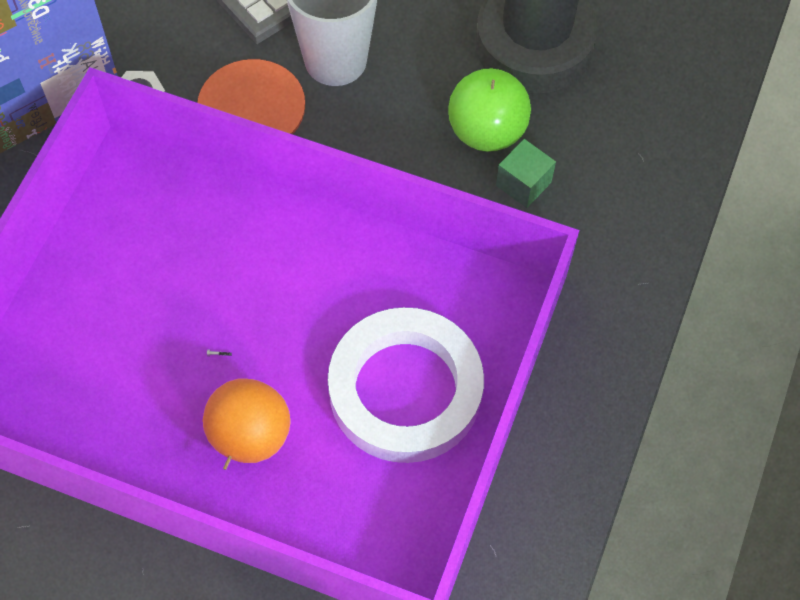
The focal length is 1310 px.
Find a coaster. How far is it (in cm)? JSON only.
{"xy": [256, 94], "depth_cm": 109.9}
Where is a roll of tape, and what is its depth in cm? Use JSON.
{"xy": [414, 333], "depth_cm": 98.4}
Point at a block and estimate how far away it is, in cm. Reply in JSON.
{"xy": [525, 173], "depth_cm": 103.6}
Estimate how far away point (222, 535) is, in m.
0.880
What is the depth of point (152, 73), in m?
1.087
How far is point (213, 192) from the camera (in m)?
1.059
